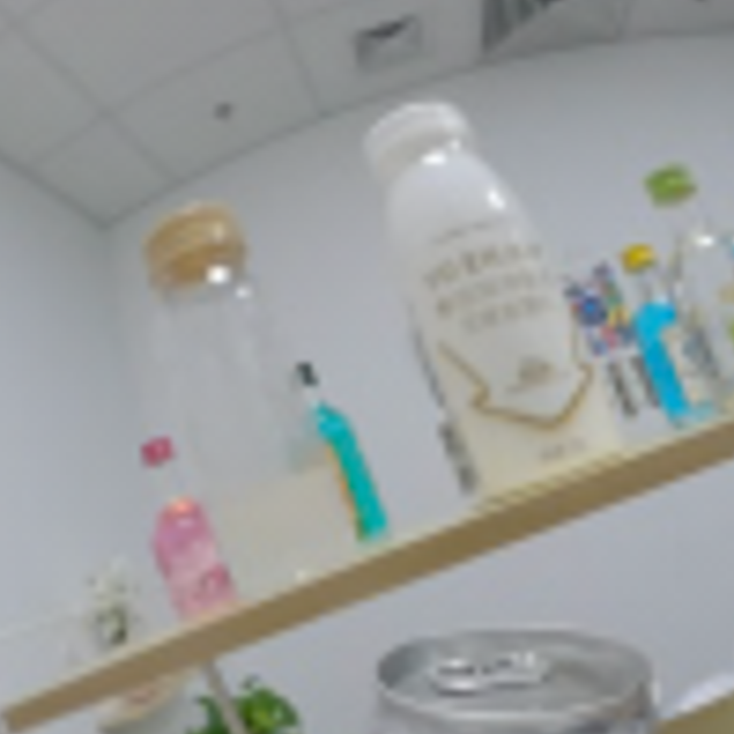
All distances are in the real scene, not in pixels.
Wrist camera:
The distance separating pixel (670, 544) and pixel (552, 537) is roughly 1.3 feet.
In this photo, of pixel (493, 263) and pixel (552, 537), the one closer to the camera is pixel (493, 263).
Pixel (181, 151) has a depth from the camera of 7.2 feet.
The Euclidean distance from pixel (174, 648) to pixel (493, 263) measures 0.5 feet.
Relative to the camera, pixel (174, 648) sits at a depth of 0.6 feet.
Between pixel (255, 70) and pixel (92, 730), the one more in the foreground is pixel (92, 730).
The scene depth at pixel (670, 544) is 6.0 feet.
